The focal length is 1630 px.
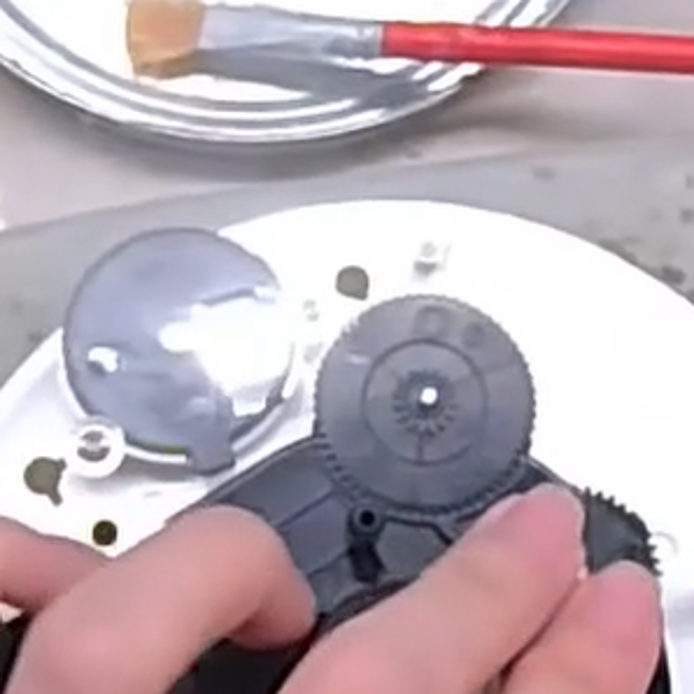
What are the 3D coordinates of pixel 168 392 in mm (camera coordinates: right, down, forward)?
(-23, 6, 209)

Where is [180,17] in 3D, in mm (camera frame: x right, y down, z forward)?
(-27, -53, 262)

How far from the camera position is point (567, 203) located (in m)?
0.236

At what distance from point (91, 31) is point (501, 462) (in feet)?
0.361

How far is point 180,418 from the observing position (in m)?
0.208

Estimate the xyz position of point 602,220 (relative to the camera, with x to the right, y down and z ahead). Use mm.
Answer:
(37, -18, 235)

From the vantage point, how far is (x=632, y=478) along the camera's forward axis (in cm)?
21.5

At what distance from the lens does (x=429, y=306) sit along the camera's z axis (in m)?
0.206

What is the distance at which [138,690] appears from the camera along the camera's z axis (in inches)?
6.12

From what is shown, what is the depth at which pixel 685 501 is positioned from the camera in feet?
0.704

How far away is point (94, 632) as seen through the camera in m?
0.153

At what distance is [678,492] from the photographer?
21.5cm

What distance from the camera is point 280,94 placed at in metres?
0.271
